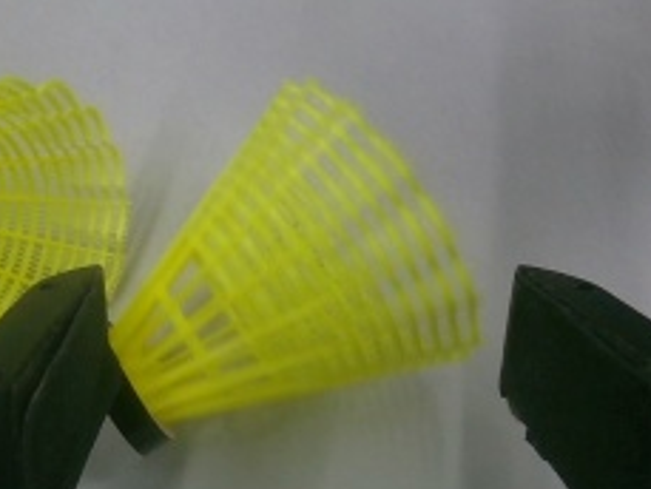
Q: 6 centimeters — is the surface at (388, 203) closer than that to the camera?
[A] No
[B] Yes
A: A
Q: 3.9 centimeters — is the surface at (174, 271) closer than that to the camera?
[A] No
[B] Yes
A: A
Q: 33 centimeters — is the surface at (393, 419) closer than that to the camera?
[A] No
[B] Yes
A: B
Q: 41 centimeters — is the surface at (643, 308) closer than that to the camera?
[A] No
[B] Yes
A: B
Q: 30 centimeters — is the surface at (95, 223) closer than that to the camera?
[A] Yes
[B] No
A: A
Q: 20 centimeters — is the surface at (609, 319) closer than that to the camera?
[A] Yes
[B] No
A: A
